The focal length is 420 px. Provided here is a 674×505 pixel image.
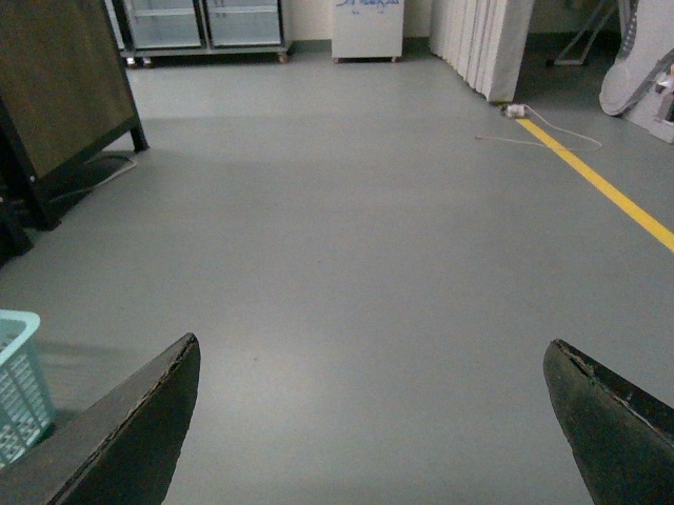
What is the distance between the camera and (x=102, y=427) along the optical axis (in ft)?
0.223

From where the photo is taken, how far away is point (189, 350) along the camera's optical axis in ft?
0.297

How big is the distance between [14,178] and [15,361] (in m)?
0.801

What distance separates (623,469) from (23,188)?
1440 millimetres

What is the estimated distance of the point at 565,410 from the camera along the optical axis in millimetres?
91

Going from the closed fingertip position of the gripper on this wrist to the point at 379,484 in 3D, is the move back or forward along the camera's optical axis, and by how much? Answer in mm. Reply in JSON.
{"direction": "forward", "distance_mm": 505}

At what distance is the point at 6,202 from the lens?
1113mm

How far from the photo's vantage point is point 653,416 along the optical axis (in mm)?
72

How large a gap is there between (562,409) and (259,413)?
68.6 centimetres

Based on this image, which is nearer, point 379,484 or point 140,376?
point 140,376

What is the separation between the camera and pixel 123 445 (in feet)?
0.227

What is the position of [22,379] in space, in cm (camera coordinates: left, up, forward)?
(46.2, -17.9, 61.0)

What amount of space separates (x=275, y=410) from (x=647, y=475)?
0.702 metres

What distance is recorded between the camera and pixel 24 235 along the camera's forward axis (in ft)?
3.787

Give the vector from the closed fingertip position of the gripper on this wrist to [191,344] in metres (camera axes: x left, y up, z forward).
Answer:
(0.040, 0.003, -0.008)

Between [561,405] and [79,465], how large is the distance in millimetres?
93

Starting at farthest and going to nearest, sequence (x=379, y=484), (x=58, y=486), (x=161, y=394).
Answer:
(x=379, y=484) > (x=161, y=394) > (x=58, y=486)

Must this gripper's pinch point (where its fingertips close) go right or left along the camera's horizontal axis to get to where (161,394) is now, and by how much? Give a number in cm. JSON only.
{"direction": "left", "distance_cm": 4.1}

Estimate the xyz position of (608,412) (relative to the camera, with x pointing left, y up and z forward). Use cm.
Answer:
(-5.1, -2.9, 7.9)

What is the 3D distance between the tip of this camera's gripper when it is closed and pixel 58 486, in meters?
0.064

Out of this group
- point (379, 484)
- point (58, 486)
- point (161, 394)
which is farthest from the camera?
point (379, 484)

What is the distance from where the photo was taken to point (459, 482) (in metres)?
0.601

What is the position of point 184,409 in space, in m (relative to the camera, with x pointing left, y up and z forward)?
(0.033, -0.033, 0.089)

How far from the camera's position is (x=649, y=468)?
0.071 meters
